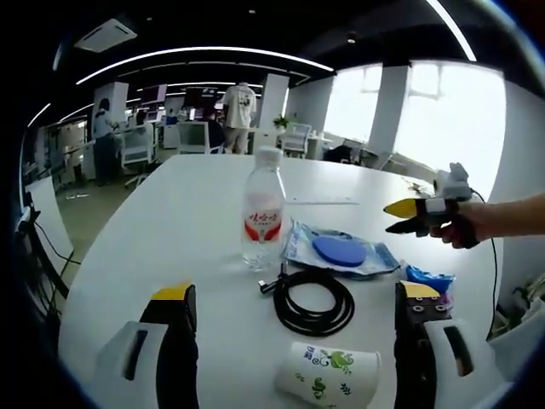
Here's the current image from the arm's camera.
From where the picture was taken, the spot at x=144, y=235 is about 265 millimetres away.
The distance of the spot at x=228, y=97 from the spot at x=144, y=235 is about 2496 millimetres.
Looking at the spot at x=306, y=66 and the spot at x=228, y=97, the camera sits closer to the spot at x=228, y=97.
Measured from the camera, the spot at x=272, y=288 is 224 millimetres away.
